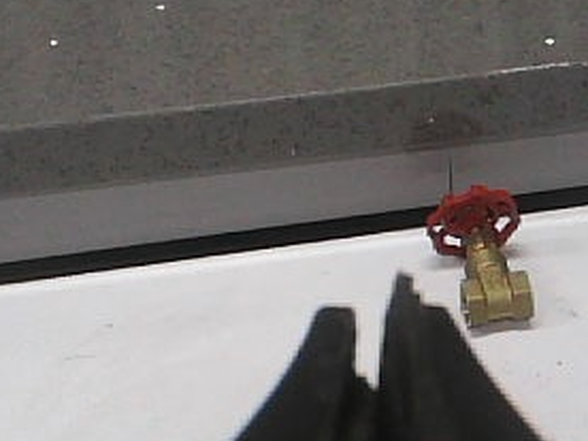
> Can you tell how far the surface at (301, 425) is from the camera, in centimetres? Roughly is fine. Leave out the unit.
10
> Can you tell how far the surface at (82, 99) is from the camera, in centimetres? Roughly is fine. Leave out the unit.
59
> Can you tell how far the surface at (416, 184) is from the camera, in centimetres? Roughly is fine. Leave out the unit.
60
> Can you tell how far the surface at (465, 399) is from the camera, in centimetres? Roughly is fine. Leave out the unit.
10
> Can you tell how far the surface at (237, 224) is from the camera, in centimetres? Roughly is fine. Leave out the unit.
61
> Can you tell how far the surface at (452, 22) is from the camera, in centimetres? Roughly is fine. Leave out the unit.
62
